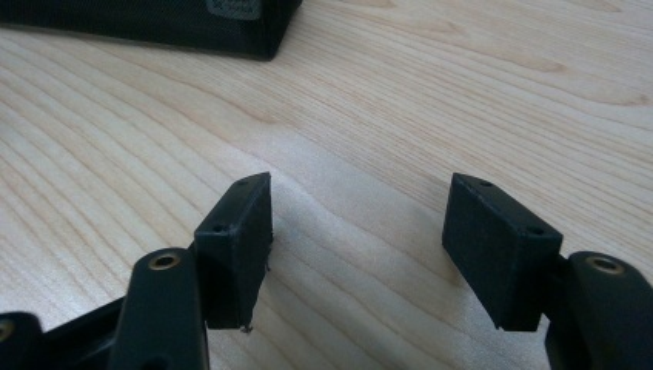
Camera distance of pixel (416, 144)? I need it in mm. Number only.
125
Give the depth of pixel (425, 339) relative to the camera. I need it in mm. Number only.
91
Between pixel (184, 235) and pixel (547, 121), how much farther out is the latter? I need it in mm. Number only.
22
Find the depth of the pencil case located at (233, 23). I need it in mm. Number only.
132
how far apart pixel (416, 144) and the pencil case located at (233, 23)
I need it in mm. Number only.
86
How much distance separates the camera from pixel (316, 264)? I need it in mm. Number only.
103
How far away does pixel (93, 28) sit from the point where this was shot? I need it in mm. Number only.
151
